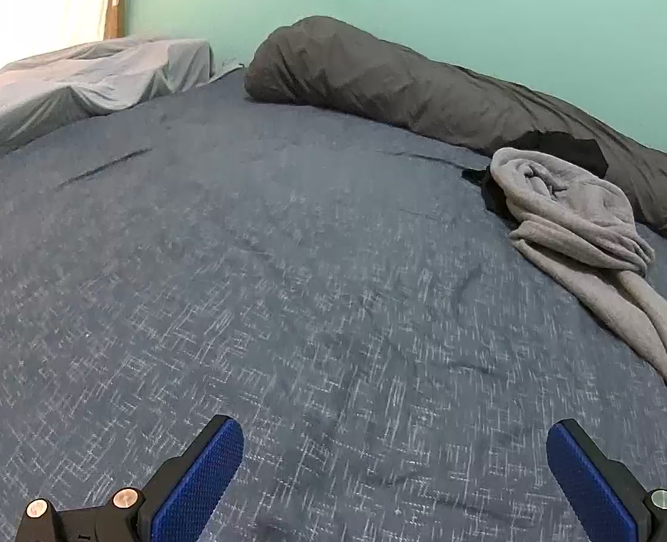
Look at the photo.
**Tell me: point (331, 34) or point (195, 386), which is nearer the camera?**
I'd say point (195, 386).

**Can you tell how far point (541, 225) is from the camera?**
Roughly 42.6 cm.

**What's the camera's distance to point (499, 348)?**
Around 28.8 cm.

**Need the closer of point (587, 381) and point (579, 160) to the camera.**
Should be point (587, 381).

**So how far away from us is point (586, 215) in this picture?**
Its depth is about 47.5 cm.

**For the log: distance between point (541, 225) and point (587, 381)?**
Close to 23.2 cm.

